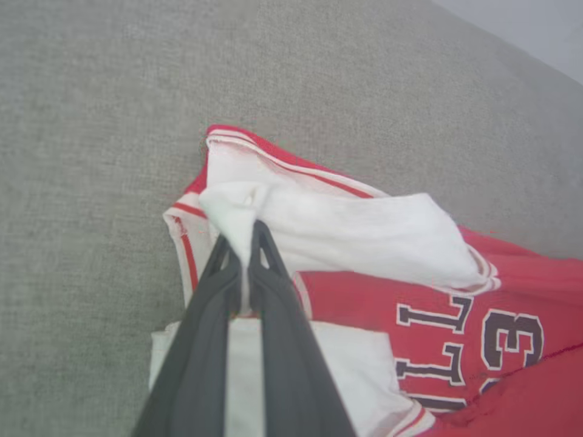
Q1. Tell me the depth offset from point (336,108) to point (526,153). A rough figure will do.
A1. Around 10 cm deeper.

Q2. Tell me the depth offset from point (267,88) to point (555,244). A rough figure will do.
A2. Around 10 cm deeper.

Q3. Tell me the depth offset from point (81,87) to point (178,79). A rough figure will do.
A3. Around 3 cm deeper.

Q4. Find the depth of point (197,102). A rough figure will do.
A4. The camera is 18 cm from point (197,102).

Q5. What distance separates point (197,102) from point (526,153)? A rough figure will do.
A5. Somewhere around 33 cm.

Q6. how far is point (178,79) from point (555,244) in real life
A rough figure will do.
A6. Roughly 36 cm in a straight line.

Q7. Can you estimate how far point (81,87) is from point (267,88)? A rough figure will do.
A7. Just about 12 cm.

